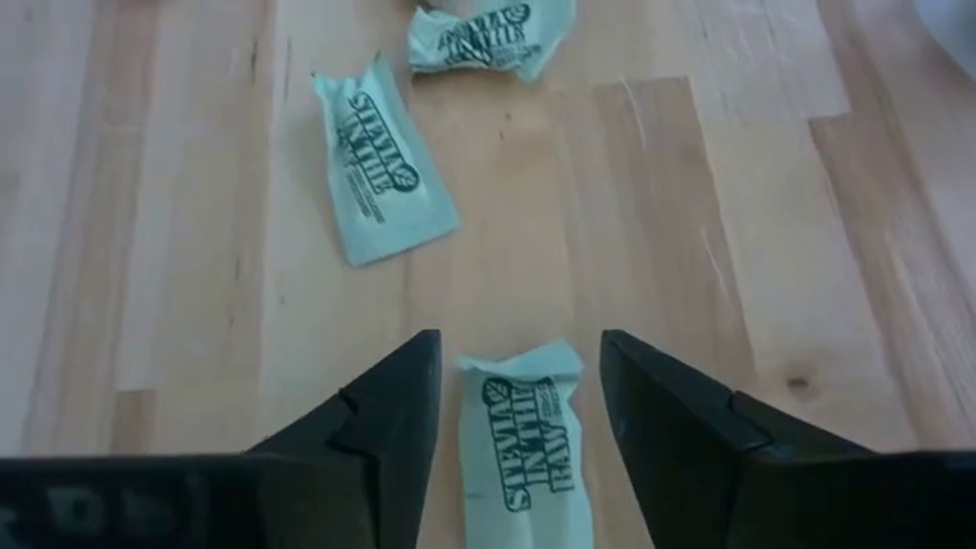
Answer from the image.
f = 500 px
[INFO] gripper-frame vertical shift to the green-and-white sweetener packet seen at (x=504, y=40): up 7 centimeters
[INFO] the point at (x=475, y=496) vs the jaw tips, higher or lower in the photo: lower
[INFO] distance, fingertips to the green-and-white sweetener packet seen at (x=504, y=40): 9 centimeters
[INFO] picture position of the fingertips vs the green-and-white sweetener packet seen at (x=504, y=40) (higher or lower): lower
